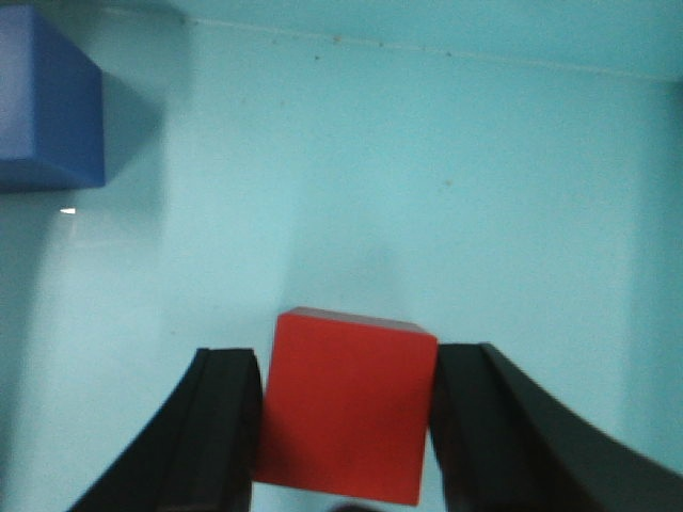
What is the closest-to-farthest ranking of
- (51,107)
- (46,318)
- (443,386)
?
(443,386) < (51,107) < (46,318)

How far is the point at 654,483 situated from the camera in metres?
0.068

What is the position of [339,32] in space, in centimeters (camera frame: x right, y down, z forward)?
(-0.1, -6.2, 15.8)

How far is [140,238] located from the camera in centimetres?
15.5

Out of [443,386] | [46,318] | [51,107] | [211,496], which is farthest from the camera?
[46,318]

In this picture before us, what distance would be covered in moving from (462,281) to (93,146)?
0.372 ft

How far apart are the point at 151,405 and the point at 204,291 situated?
3.5 cm

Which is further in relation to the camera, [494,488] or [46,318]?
[46,318]

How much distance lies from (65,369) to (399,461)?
99 millimetres

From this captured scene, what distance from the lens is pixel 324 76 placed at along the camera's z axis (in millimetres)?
161

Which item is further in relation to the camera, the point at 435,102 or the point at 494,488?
the point at 435,102

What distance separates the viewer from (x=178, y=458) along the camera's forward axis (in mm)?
84

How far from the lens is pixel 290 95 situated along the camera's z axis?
16.0cm

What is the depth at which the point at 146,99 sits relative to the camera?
0.523 feet

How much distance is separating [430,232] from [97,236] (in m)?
0.098

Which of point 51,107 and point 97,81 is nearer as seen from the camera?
point 51,107

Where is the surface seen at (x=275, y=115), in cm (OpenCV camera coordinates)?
(-2.0, -3.7, 16.0)

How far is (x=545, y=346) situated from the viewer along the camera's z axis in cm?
15.5

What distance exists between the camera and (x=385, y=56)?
0.530 feet

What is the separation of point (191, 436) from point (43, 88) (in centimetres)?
9.2

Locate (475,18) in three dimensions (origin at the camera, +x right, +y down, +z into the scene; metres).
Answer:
(0.036, -0.059, 0.142)

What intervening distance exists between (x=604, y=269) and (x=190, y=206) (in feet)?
0.407

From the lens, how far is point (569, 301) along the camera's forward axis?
156 mm
